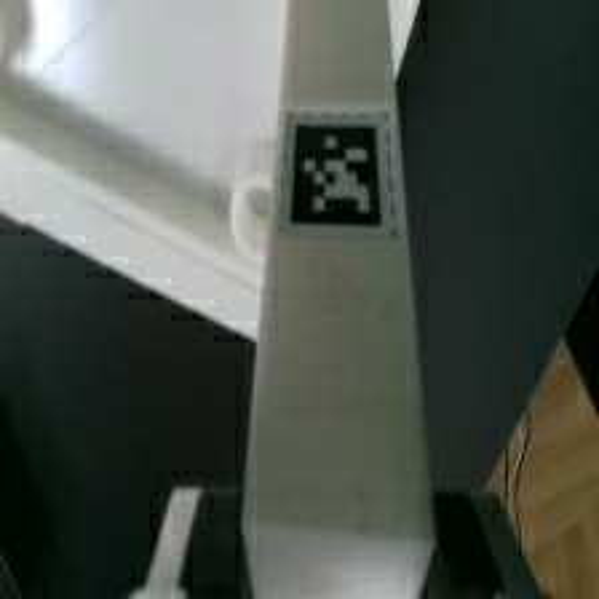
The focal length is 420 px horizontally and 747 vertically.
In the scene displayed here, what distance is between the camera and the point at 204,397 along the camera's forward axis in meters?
0.320

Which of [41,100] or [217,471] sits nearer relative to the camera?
[41,100]

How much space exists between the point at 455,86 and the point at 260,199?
11.7 centimetres

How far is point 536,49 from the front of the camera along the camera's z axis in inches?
9.18

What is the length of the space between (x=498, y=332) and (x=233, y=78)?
0.204 meters

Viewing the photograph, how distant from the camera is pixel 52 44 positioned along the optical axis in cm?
22.9

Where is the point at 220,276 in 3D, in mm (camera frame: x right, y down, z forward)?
(-49, -6, 248)

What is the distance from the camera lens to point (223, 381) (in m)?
0.314

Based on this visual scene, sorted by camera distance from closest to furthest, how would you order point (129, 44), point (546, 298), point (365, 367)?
point (365, 367)
point (129, 44)
point (546, 298)

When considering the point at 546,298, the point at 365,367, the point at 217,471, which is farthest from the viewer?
the point at 217,471

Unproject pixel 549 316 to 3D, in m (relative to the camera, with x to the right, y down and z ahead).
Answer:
(0.169, 0.009, 0.293)

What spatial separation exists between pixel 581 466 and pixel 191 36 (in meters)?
1.657

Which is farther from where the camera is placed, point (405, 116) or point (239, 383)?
point (239, 383)

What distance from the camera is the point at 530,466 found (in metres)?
1.464

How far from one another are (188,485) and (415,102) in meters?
0.246

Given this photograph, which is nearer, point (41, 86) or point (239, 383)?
point (41, 86)

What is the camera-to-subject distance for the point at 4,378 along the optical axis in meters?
0.315

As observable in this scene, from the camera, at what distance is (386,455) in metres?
0.070

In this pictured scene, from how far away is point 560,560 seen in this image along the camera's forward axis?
1.631 m

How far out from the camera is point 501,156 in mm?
254

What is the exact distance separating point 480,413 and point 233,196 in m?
0.212

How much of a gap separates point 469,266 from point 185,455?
22.9 centimetres

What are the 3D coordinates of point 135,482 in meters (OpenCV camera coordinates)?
(-0.140, 0.088, 0.351)
